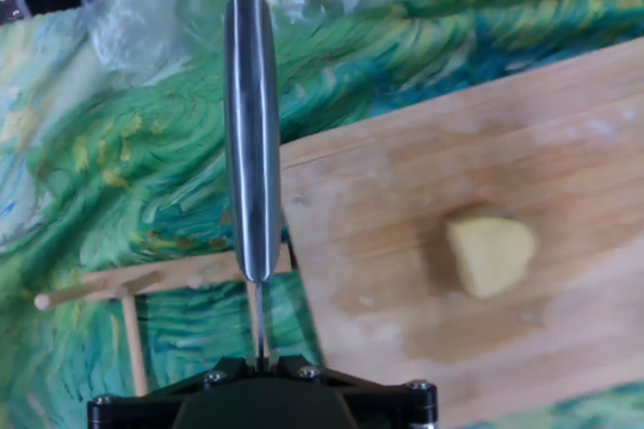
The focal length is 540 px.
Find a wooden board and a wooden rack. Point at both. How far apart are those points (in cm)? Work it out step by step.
Wooden board: pixel (550, 143), depth ~ 38.6 cm
Wooden rack: pixel (131, 286), depth ~ 39.8 cm
Gap in the image plane ~ 32.0 cm
Depth gap = 39.8 - 38.6 = 1.2 cm
Straight-line distance = sqrt(gap in the image plane**2 + depth gap**2) = sqrt(32.0**2 + 1.2**2) = 32.0 cm
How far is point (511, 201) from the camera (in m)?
0.389
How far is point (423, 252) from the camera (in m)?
0.393
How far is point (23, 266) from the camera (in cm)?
40.1
